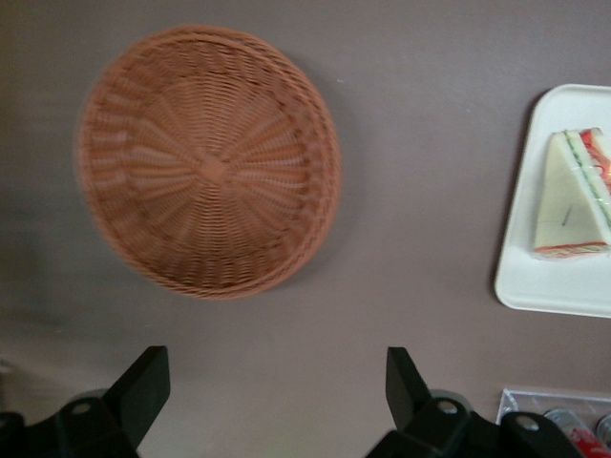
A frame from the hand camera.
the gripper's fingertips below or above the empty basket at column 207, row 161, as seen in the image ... below
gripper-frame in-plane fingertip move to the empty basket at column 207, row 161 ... 105 mm left and 91 mm up
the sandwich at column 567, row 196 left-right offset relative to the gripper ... 297 mm right
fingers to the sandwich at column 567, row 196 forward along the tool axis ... 249 mm
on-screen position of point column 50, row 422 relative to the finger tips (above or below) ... below
